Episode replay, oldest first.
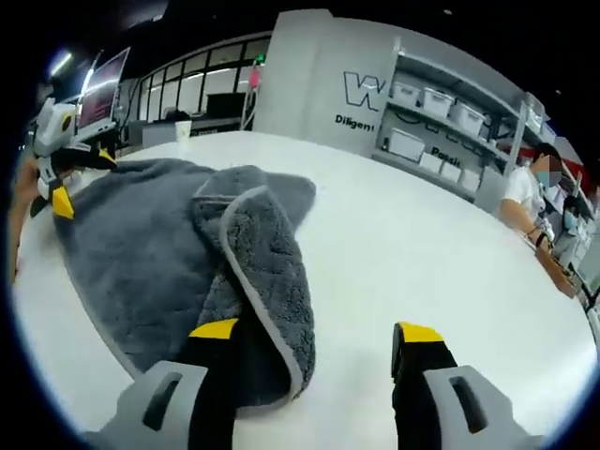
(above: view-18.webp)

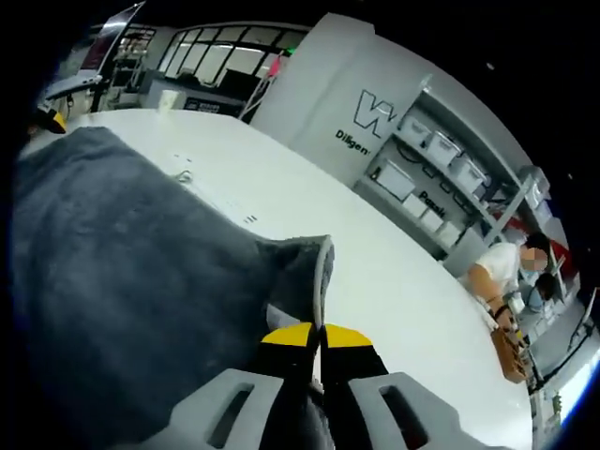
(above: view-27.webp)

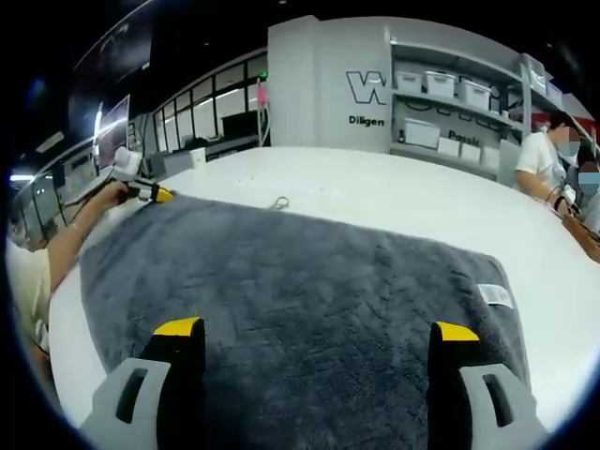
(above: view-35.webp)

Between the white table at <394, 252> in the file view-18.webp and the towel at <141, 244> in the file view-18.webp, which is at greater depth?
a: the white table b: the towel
a
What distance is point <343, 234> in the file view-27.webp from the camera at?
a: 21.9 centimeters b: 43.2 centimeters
b
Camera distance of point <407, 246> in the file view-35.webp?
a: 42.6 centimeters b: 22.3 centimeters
b
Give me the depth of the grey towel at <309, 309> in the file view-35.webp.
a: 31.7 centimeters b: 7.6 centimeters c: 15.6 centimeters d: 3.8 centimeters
c
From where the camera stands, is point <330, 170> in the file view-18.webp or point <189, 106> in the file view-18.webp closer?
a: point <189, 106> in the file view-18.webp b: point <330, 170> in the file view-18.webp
b
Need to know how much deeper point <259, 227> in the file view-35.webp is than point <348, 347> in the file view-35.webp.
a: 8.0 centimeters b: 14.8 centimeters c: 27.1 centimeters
b
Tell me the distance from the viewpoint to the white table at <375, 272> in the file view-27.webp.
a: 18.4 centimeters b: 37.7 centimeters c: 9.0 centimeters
b
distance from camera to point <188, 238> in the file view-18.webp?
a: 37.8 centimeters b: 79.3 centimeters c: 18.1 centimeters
c
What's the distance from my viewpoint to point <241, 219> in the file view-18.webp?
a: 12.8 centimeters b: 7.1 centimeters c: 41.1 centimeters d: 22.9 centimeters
a
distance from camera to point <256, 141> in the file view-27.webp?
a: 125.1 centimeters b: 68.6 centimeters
b
